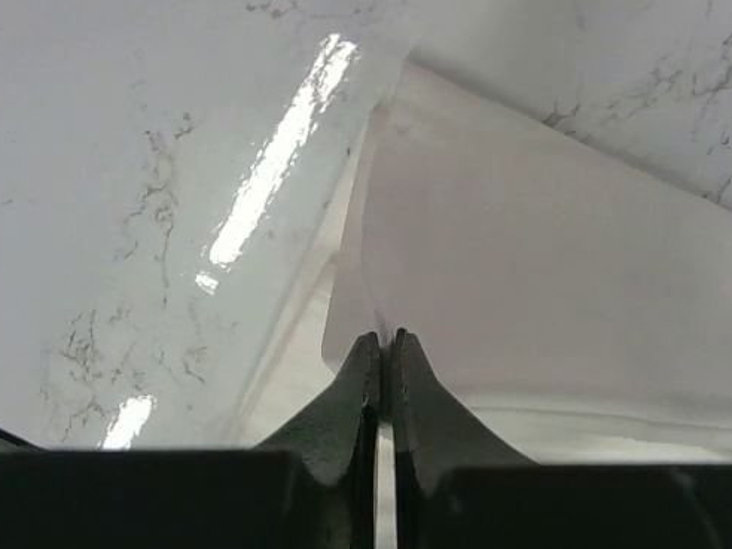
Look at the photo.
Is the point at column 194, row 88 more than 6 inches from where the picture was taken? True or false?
true
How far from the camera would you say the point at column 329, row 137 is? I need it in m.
0.246
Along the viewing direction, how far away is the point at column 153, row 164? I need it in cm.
25.5
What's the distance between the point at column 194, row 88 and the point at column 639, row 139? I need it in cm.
18.6
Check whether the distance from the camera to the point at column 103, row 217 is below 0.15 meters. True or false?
false
